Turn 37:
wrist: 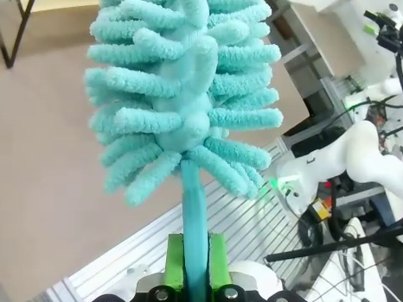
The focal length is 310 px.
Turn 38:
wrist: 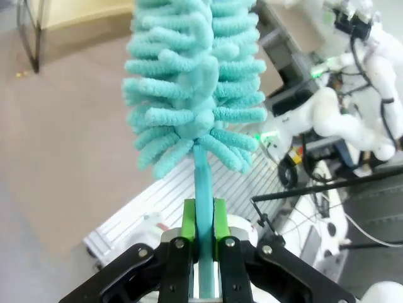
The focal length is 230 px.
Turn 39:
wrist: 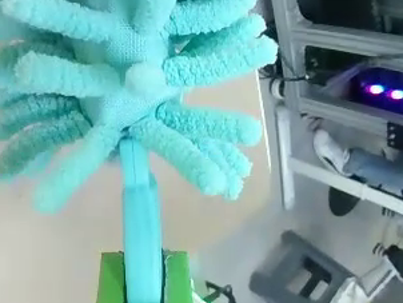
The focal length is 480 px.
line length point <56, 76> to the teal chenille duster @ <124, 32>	1.8 centimetres
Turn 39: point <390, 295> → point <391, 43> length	236.5 centimetres
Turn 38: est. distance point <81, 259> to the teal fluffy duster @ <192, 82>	140.2 centimetres
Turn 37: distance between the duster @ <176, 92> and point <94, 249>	50.6 centimetres
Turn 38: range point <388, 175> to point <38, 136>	85.7 centimetres
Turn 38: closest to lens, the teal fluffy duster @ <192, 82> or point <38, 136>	the teal fluffy duster @ <192, 82>
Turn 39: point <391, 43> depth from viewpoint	137.4 centimetres
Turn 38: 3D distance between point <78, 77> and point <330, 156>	292.0 centimetres
